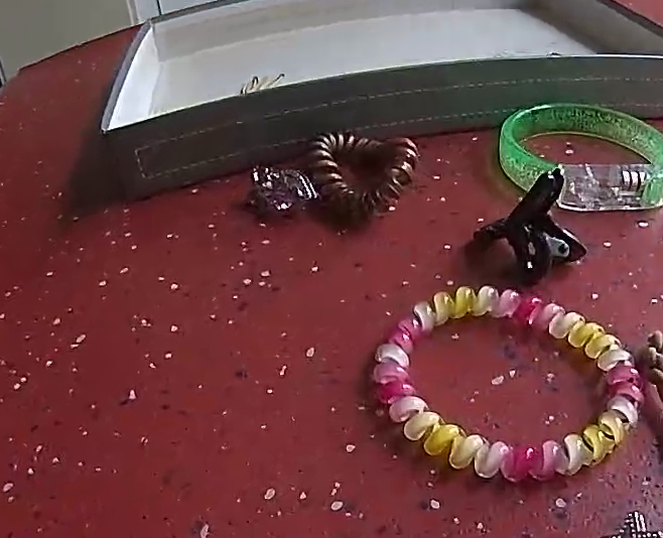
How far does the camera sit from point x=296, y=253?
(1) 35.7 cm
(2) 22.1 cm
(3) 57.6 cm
2
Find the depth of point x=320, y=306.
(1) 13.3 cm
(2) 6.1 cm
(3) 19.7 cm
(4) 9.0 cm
3
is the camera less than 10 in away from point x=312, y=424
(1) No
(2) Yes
2
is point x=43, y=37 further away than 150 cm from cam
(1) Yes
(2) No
2
